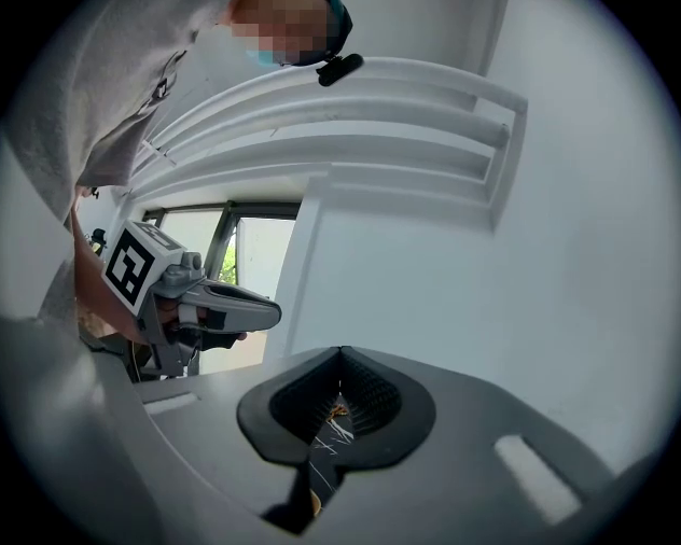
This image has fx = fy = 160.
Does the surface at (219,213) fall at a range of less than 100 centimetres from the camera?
No.

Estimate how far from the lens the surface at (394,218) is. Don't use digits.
Seventy-four centimetres.

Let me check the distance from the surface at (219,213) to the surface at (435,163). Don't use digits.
One hundred seventy-eight centimetres.

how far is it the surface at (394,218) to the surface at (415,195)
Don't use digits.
Eighteen centimetres.

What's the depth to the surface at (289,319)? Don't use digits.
Seventy-one centimetres.

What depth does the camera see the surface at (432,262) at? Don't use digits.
Sixty-eight centimetres.

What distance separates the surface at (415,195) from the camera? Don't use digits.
Seventy-four centimetres.

